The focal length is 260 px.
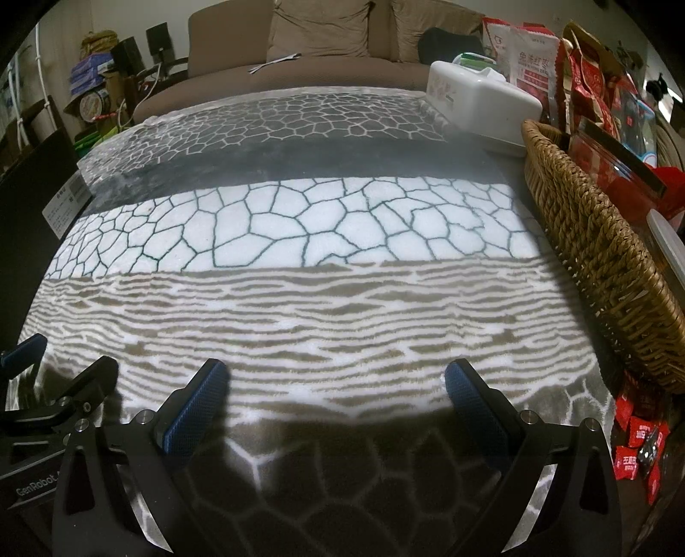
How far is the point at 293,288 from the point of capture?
140 mm

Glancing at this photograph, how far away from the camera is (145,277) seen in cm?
14.7

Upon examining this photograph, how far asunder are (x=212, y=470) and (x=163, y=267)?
0.13 meters

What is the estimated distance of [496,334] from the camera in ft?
0.39

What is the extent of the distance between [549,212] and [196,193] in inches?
11.49

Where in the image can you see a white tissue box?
(480, 103)

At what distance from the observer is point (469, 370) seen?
0.307 feet

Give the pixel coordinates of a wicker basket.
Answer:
[600, 257]

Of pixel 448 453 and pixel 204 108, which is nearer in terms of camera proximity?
pixel 448 453

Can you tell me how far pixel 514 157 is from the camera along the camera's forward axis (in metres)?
0.25

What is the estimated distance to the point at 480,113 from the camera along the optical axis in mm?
221

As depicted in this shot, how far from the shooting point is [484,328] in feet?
0.40

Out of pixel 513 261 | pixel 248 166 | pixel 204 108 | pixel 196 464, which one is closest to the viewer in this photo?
pixel 196 464

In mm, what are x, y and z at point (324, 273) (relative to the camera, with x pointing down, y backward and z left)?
(-6, -146, 7)

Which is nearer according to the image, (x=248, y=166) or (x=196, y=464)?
(x=196, y=464)

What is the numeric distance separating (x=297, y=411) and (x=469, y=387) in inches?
2.78

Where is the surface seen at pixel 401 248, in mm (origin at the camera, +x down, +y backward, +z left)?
(-22, -157, -39)

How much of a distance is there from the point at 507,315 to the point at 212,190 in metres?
0.24

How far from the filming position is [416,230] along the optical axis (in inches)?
6.55
